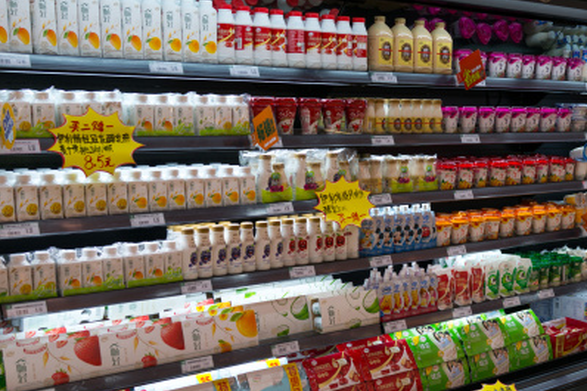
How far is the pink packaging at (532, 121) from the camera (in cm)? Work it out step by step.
Endpoints: (533, 107), (531, 132)
True span: about 14.5 cm
Apparent span = sqrt((533 - 531)^2 + (132 - 107)^2) = 25 px
Focal length: about 640 px
Distance from the camera = focal length * true span / apparent span = 640 * 14.5 / 25 = 371.2 cm
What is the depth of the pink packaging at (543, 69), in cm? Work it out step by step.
Endpoints: (543, 55), (543, 79)
True span: about 14.0 cm
Apparent span = 79 - 55 = 24 px
Distance from the camera = focal length * true span / apparent span = 640 * 14.0 / 24 = 373.3 cm
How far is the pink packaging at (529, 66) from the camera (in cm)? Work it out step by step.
Endpoints: (529, 54), (527, 79)
True span: about 13.8 cm
Apparent span = sqrt((529 - 527)^2 + (79 - 54)^2) = 25 px
Distance from the camera = focal length * true span / apparent span = 640 * 13.8 / 25 = 353.3 cm
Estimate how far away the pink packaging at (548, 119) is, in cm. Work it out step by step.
Endpoints: (548, 107), (548, 132)
True span: about 14.7 cm
Apparent span = 132 - 107 = 25 px
Distance from the camera = focal length * true span / apparent span = 640 * 14.7 / 25 = 376.3 cm
